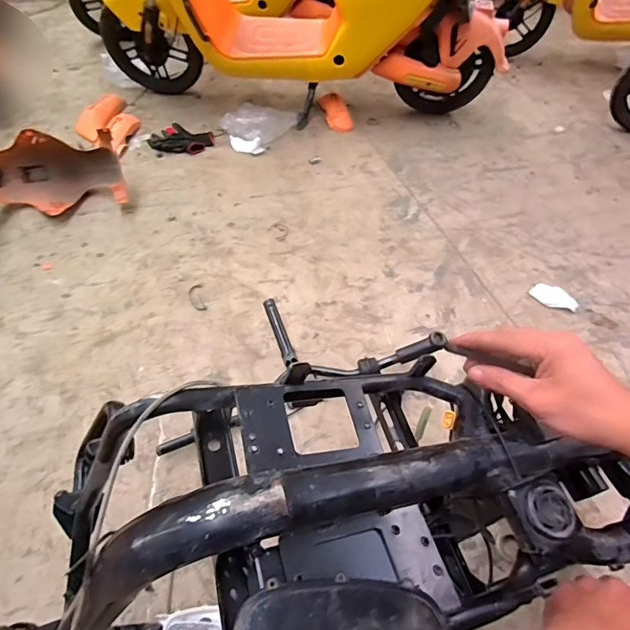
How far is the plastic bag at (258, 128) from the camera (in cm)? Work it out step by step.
Opposite edges: (220, 122), (296, 122)
Physical size ≈ 29.4 cm
Size in the image = 296 - 220 = 76 px
Focal length ≈ 420 px
Distance = focal length * physical size / size in the image = 420 * 29.4 / 76 = 162.5 cm
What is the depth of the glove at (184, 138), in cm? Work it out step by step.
Opposite edges: (147, 139), (214, 144)
Physical size ≈ 24.9 cm
Size in the image = sqrt((214 - 147)^2 + (144 - 139)^2) = 67 px
Distance = focal length * physical size / size in the image = 420 * 24.9 / 67 = 156.1 cm
